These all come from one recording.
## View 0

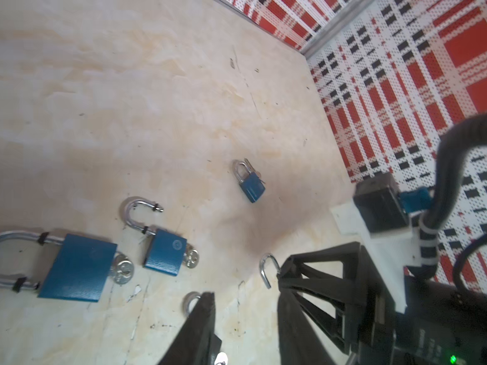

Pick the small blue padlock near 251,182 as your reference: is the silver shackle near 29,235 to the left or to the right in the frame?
Left.
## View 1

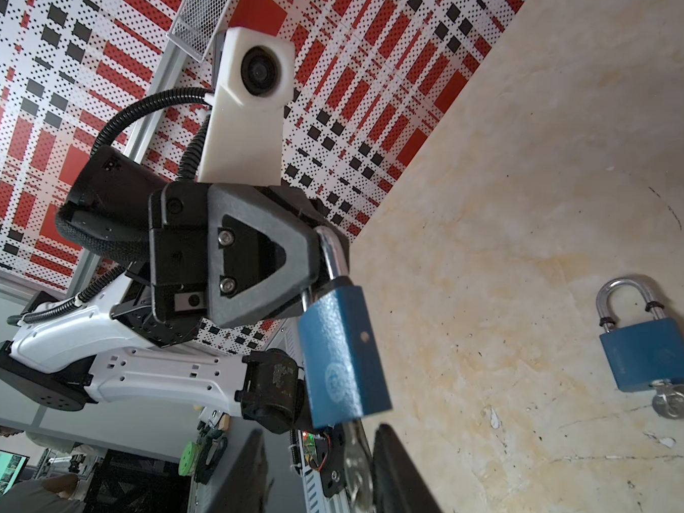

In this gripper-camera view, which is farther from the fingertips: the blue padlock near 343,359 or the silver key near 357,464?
The silver key.
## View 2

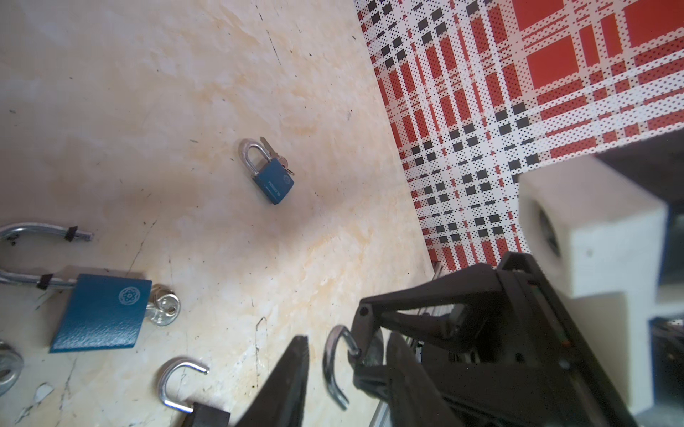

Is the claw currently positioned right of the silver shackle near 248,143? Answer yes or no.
Yes.
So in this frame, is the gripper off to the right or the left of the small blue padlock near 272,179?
Right.
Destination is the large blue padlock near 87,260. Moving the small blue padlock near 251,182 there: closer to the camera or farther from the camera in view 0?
Closer.
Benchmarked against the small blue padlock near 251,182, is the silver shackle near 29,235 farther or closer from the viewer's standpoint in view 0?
Closer.
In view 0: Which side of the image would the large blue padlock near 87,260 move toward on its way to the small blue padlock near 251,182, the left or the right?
Right.
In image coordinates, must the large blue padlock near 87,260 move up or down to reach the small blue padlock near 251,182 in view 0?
Up.
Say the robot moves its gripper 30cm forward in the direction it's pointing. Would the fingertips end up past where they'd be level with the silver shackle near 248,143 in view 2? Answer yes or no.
Yes.
